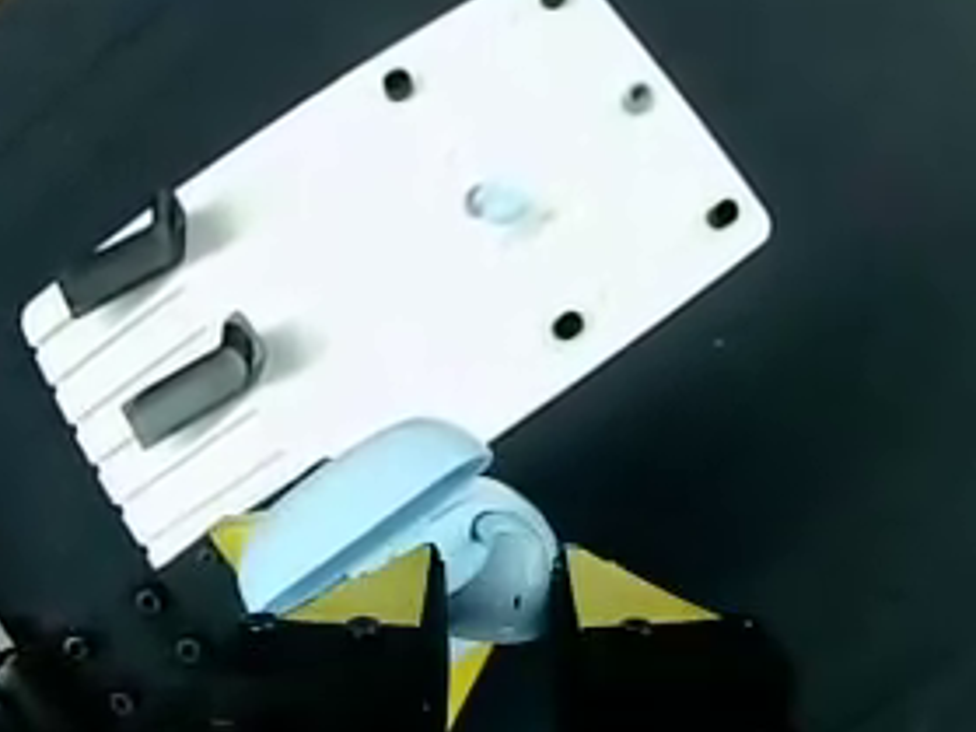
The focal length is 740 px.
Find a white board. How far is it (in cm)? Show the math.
Pixel: (404, 243)
Opposite edges: (282, 121), (492, 436)
Apparent size = sqrt((492 - 282)**2 + (436 - 121)**2) = 379 px
Physical size ~ 15.7 cm
Distance from the camera = focal length * physical size / apparent size = 740 * 15.7 / 379 = 30.7 cm
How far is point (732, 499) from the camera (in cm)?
29.1
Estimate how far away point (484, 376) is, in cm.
28.7
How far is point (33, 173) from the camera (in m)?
0.30
